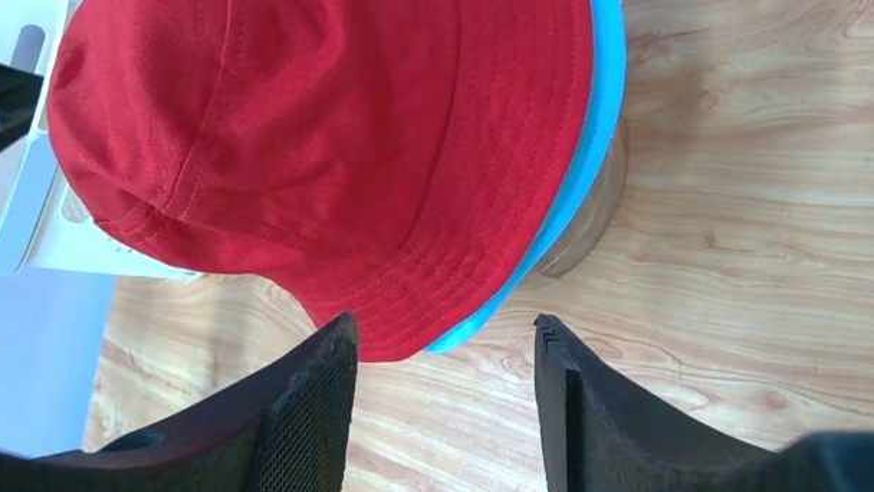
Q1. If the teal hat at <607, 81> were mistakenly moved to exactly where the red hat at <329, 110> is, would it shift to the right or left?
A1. left

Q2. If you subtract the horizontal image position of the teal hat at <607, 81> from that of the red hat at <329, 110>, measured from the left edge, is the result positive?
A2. no

